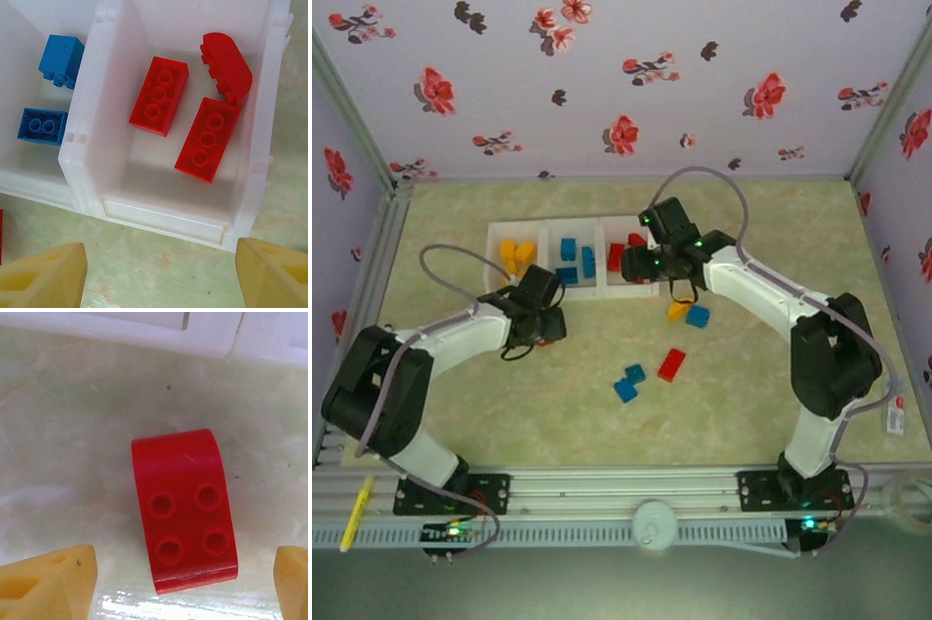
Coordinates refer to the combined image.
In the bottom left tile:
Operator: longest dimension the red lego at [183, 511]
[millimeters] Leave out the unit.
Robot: 58
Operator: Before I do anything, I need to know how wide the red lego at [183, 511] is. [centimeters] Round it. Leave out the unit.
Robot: 3
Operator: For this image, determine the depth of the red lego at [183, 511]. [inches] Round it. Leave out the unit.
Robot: 4
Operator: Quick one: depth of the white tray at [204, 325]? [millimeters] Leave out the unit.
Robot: 85
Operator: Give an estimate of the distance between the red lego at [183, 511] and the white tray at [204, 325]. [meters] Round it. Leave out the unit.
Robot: 0.06
